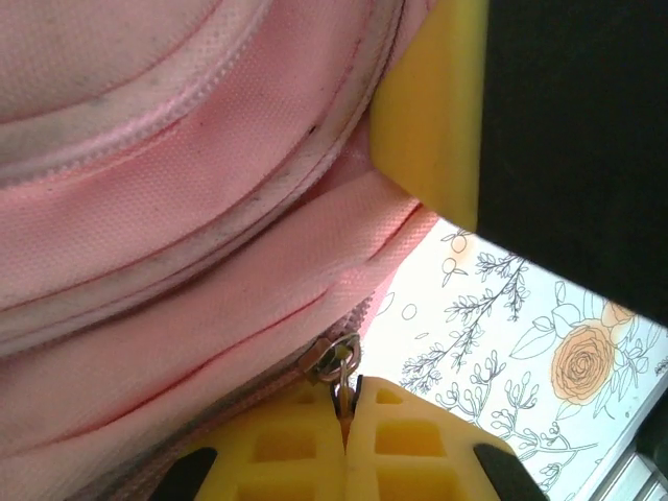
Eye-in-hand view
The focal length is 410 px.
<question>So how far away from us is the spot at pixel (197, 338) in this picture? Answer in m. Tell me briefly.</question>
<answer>Close to 0.07 metres.</answer>
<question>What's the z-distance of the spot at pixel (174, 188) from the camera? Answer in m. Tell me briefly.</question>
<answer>0.07 metres from the camera.</answer>
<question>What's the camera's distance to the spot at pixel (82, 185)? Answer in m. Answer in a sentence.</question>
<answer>I'd estimate 0.06 metres.</answer>
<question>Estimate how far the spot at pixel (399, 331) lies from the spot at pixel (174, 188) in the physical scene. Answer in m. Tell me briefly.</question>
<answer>Estimated: 0.10 metres.</answer>
